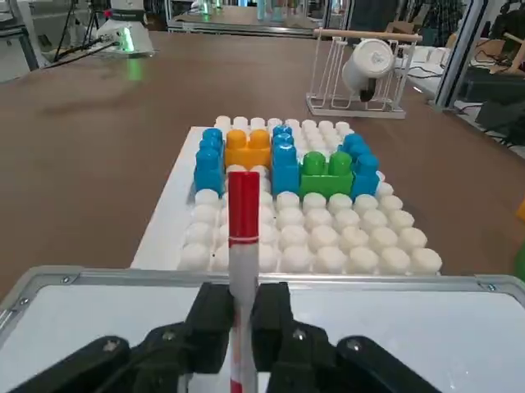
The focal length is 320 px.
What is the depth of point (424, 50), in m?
1.46
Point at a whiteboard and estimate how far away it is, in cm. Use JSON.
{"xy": [460, 339], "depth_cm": 24.2}
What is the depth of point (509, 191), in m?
0.50
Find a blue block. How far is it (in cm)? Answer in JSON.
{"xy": [285, 163], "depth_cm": 37.0}
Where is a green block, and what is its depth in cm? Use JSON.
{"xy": [330, 179], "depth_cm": 37.7}
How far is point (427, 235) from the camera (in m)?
0.39
